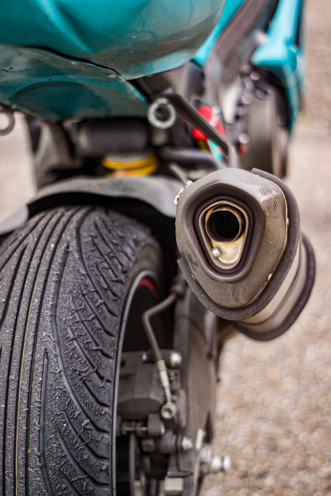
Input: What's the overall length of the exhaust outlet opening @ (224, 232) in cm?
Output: 6.8 centimeters.
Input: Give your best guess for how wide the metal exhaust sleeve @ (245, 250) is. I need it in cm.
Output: 12.4 centimeters.
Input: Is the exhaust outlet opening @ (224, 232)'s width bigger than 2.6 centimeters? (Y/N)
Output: Y.
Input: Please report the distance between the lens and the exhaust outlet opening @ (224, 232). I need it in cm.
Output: 63.0 centimeters.
